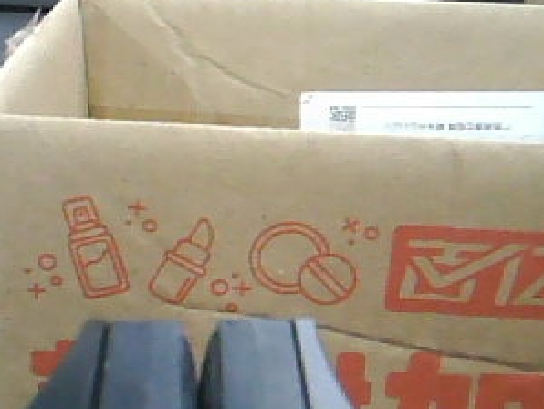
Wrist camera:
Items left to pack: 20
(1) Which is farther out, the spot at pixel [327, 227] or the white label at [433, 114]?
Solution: the white label at [433, 114]
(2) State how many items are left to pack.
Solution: 20 items
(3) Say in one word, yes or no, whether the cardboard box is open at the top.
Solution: Yes
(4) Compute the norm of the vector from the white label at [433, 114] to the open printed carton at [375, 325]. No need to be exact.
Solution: 16 centimeters
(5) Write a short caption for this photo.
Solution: Open cardboard box with red cosmetics drawings
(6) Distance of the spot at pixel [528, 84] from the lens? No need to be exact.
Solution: 37 centimeters
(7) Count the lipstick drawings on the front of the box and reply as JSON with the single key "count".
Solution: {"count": 1}
